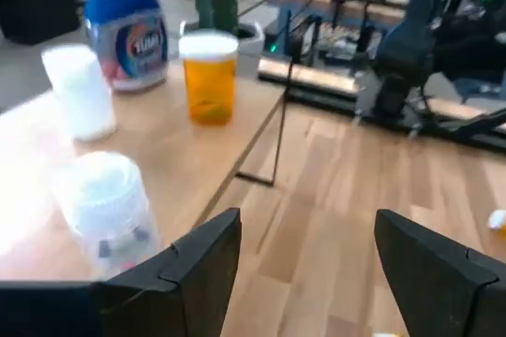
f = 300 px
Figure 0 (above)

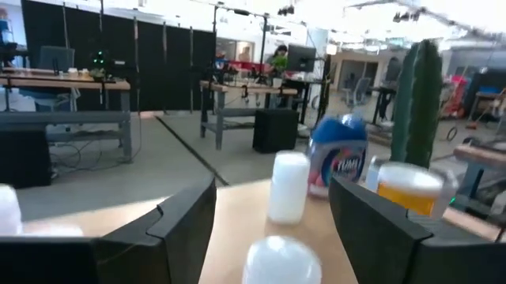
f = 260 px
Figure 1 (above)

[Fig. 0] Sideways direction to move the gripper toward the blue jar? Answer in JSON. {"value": "left"}
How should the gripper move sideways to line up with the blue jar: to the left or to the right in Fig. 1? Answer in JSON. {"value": "right"}
